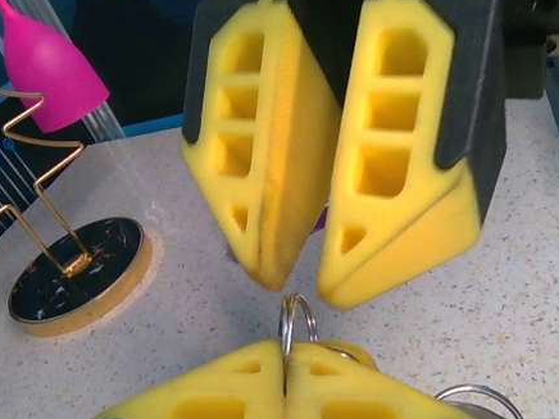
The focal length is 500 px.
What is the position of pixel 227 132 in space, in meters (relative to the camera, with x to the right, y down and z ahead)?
(-0.012, -0.017, 0.112)

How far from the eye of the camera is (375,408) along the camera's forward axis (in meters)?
0.073

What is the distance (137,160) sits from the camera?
2.427 feet

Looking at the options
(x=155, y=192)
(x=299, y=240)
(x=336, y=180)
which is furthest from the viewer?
(x=155, y=192)

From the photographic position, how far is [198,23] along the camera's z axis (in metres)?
0.120

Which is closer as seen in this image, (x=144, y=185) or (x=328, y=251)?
(x=328, y=251)

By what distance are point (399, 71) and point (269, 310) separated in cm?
33.0

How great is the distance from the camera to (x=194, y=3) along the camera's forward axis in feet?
2.359

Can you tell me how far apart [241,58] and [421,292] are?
0.974ft

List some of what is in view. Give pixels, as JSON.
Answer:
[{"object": "small silver ring", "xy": [298, 320]}]

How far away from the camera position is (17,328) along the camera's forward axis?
1.675ft

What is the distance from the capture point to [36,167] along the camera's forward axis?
778 millimetres

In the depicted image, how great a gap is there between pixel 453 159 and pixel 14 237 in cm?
70.8

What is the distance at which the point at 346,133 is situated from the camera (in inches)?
3.83

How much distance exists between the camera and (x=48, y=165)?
799mm

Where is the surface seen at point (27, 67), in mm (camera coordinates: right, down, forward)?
(-242, -137, 472)

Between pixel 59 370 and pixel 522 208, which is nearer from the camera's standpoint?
pixel 522 208

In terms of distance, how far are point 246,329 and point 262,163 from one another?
31.6 centimetres
